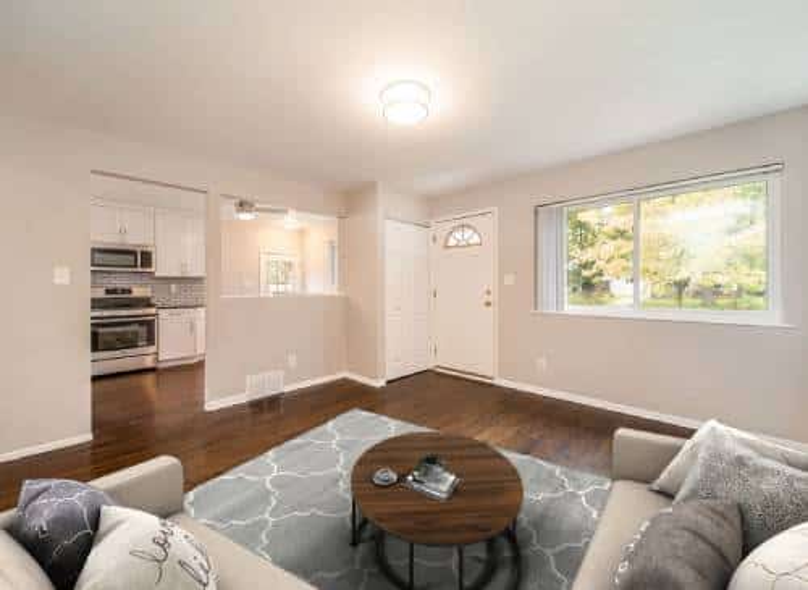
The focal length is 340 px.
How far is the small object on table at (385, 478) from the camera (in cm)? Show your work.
Opposite edges: (371, 477), (399, 477)
Real span: about 12.3 cm
Span in the image = 399 - 371 = 28 px
Distance from the camera = focal length * real span / span in the image = 340 * 12.3 / 28 = 149.4 cm
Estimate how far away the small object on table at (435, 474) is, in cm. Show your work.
Opposite edges: (416, 465), (450, 496)
Real span: about 20.6 cm
Span in the image = sqrt((450 - 416)^2 + (496 - 465)^2) = 46 px
Distance from the camera = focal length * real span / span in the image = 340 * 20.6 / 46 = 152.3 cm
